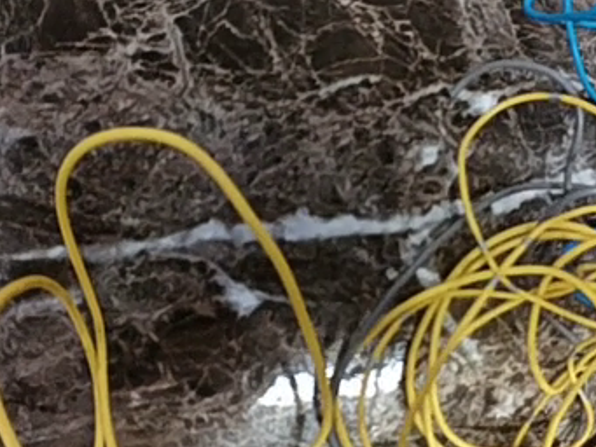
**How much is the distance from the surface at (338, 25) to the surface at (591, 189)? Roughly is fine.**
About 8 cm

**How far from the camera would you say the surface at (217, 114) is? Roughly is fine.**
About 12 cm

**Tell me the distance between the surface at (256, 271) and the surface at (465, 138). Roughly is fine.**
About 6 cm

**How far is the surface at (256, 271) from where the picture was taken? Roughly is fine.**
About 12 cm

**If you measured straight from the surface at (465, 34) to the surface at (217, 114) with a ruler, what would you get? Roughly is fine.**
About 6 cm

**What's the distance from my viewpoint to the surface at (79, 177)? Roughly is fine.**
About 11 cm

**Find the depth of the surface at (465, 34). Roughly is fine.**
About 13 cm

**Need depth of the surface at (591, 189) from the camera. Roughly is fine.**
About 15 cm

